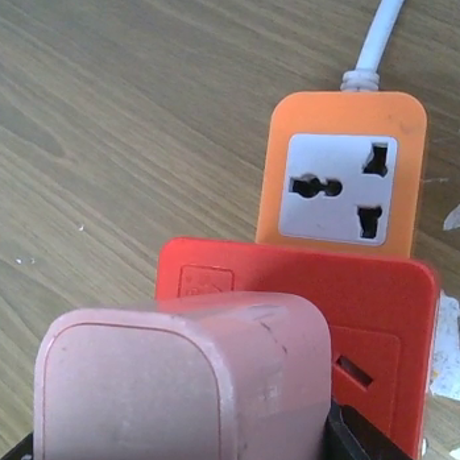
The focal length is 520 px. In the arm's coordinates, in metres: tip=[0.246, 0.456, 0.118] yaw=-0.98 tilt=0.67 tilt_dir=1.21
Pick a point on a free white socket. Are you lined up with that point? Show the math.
Free white socket: at (340, 174)
Where the gripper would land if lowered straight down: (206, 432)
Error right in the picture ~ 0.013 m
Error up in the picture ~ 0.062 m
Picture right, in the arm's axes = (cos(yaw), sin(yaw)) = (cos(-0.98), sin(-0.98)) = (0.557, -0.830)
Picture up, in the arm's axes = (-sin(yaw), cos(yaw)) = (0.830, 0.557)
Move = error right * picture right + error up * picture up = 0.013 * (0.557, -0.830) + 0.062 * (0.830, 0.557) = (0.059, 0.024) m
Target = tip + move = (0.246, 0.456) + (0.059, 0.024) = (0.305, 0.480) m
Length of the move = sqrt(0.059**2 + 0.024**2) = 0.064 m
Lined up (within 0.02 m)? 0.064 >= 0.02, so no
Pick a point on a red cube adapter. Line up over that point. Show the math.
Red cube adapter: at (376, 302)
Where the gripper would land if lowered straight down: (206, 432)
Error right in the picture ~ 0.029 m
Error up in the picture ~ 0.024 m
Picture right, in the arm's axes = (cos(yaw), sin(yaw)) = (cos(-0.98), sin(-0.98)) = (0.557, -0.830)
Picture up, in the arm's axes = (-sin(yaw), cos(yaw)) = (0.830, 0.557)
Move = error right * picture right + error up * picture up = 0.029 * (0.557, -0.830) + 0.024 * (0.830, 0.557) = (0.036, -0.011) m
Target = tip + move = (0.246, 0.456) + (0.036, -0.011) = (0.282, 0.445) m
Length of the move = sqrt(0.036**2 + (-0.011)**2) = 0.038 m
Lined up to begin with (within 0.02 m)? 0.038 >= 0.02, so no
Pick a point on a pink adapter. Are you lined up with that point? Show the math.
Pink adapter: at (182, 407)
Where the gripper would land if lowered straight down: (206, 432)
Error right in the picture ~ 0.010 m (measured in the arm's xy plane; from this camera angle, the point appears left of the landing spot)
Error up in the picture ~ 0.011 m
Picture right, in the arm's axes = (cos(yaw), sin(yaw)) = (cos(-0.98), sin(-0.98)) = (0.557, -0.830)
Picture up, in the arm's axes = (-sin(yaw), cos(yaw)) = (0.830, 0.557)
Move = error right * picture right + error up * picture up = 0.010 * (0.557, -0.830) + 0.011 * (0.830, 0.557) = (0.015, -0.002) m
Target = tip + move = (0.246, 0.456) + (0.015, -0.002) = (0.261, 0.454) m
Length of the move = sqrt(0.015**2 + (-0.002)**2) = 0.015 m
Lined up (within 0.02 m)? 0.015 < 0.02, so yes
